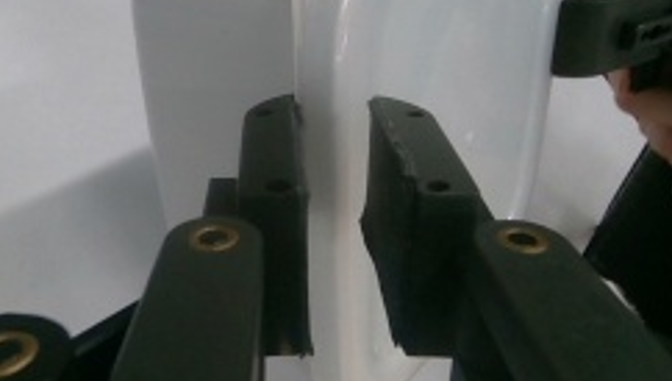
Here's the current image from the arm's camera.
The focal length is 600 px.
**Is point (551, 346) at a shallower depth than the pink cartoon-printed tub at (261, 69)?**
no pink cartoon-printed tub in this image

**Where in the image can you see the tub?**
(373, 26)

